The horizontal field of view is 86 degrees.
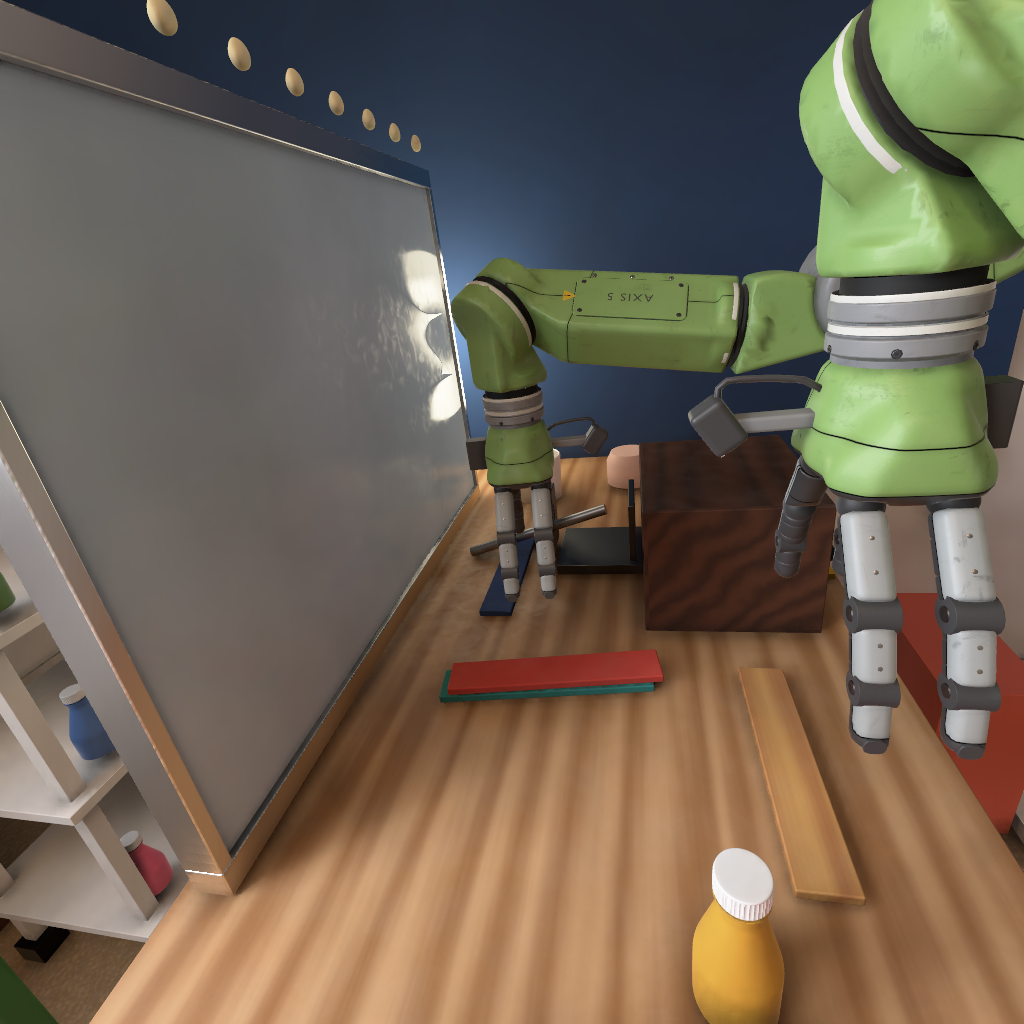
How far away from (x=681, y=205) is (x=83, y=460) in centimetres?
119.6

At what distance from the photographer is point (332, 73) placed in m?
1.19

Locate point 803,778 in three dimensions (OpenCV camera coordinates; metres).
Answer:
(0.272, 0.249, 0.513)

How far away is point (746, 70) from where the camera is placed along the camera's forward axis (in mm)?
1055

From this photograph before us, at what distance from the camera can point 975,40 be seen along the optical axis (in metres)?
0.17

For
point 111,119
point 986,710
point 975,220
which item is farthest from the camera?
point 111,119

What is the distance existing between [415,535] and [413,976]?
1.989 ft

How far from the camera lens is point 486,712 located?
0.65 m

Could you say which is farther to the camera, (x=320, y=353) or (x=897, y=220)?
(x=320, y=353)

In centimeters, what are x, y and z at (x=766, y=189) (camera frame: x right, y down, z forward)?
(52.1, -66.1, 112.7)

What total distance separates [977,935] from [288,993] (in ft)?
1.66

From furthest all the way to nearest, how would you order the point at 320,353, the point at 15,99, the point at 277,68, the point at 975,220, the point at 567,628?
the point at 277,68
the point at 567,628
the point at 320,353
the point at 15,99
the point at 975,220

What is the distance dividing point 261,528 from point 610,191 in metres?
1.05

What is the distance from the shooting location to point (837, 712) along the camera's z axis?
59.0 cm

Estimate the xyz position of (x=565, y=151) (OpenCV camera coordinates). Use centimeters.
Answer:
(11.3, -76.4, 116.6)

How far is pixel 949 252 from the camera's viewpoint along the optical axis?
20.2 centimetres

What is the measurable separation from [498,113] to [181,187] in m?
0.93

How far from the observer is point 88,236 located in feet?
1.26

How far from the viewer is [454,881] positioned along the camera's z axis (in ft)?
1.56

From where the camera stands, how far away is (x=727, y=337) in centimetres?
44.7

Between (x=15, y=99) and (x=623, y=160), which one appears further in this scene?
(x=623, y=160)

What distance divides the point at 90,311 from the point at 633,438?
3.871 feet

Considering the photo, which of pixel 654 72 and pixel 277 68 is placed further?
pixel 277 68
